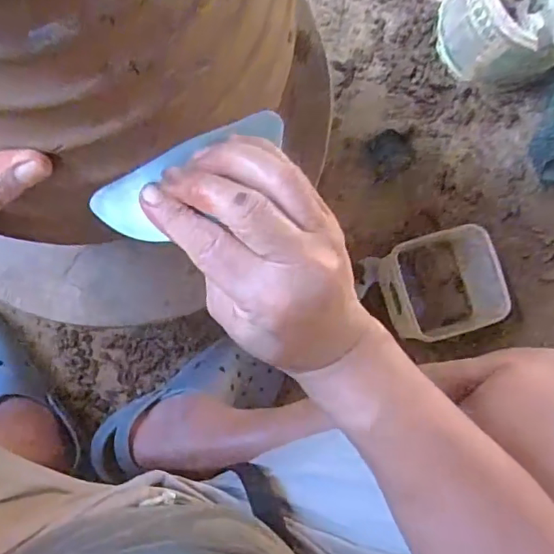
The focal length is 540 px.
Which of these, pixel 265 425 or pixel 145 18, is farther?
pixel 265 425

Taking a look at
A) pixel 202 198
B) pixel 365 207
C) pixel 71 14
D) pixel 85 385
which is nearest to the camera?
pixel 71 14

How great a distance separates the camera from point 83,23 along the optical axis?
0.717 ft

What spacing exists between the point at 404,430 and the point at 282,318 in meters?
0.116

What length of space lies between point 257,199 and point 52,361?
1.870ft

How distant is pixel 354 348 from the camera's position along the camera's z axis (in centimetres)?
31.8

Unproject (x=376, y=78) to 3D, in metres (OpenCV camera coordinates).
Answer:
(0.137, -0.280, 0.820)

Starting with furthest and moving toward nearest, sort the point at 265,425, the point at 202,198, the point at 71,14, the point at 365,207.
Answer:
the point at 365,207 > the point at 265,425 > the point at 202,198 > the point at 71,14

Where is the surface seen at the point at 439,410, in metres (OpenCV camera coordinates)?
(0.096, 0.081, 0.335)

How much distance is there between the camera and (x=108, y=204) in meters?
0.288

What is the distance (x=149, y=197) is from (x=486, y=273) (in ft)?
1.899

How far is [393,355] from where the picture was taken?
1.077 feet

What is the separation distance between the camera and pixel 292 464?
50.5 centimetres

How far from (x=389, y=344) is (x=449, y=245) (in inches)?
19.78

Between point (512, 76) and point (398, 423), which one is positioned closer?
point (398, 423)

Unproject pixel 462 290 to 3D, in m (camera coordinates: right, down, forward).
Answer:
(0.249, 0.022, 0.778)

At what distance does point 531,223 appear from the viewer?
0.827 metres

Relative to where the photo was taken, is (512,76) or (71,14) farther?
(512,76)

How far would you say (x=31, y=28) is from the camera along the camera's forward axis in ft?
0.690

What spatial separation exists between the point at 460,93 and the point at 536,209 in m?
0.196

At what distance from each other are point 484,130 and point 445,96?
0.075m

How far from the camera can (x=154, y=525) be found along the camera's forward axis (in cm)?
33.9

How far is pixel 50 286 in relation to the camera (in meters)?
0.459
